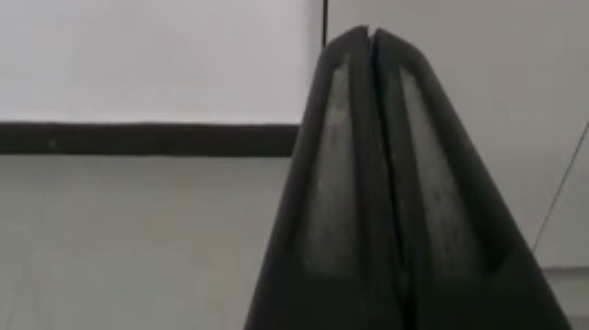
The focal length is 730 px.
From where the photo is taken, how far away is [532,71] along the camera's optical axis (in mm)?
592

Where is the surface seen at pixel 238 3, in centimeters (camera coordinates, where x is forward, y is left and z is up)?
(88.8, 7.0, 20.1)

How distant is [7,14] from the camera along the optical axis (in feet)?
2.97

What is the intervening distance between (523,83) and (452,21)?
0.10 meters

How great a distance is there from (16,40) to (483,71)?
62.7cm

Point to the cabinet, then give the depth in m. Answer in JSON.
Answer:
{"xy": [536, 9], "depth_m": 0.537}

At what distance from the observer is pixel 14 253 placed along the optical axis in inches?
39.96

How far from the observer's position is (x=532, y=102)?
0.62m

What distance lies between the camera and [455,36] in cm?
55.7

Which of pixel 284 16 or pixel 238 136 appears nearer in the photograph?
pixel 284 16

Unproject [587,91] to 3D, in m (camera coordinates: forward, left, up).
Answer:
(0.616, -0.251, 0.063)

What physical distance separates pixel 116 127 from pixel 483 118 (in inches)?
23.50

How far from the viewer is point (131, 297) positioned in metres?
0.98

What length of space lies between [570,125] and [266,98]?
1.550ft

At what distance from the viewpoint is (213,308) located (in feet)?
3.18

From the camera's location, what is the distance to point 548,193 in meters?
0.74
